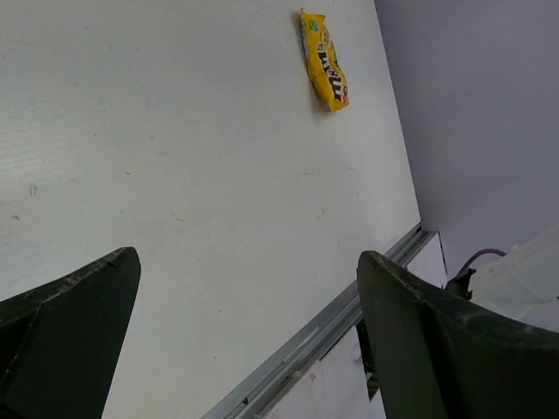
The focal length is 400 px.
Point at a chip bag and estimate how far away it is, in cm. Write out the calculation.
Pixel: (325, 74)
Edge pixels: (305, 12), (338, 109)
Span in the image = sqrt((338 - 305)^2 + (109 - 12)^2) = 102 px
True span ≈ 12.3 cm
Depth = focal length * true span / span in the image = 400 * 12.3 / 102 = 48.2 cm
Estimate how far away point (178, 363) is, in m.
0.305
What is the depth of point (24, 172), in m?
0.237
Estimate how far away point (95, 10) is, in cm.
28.2
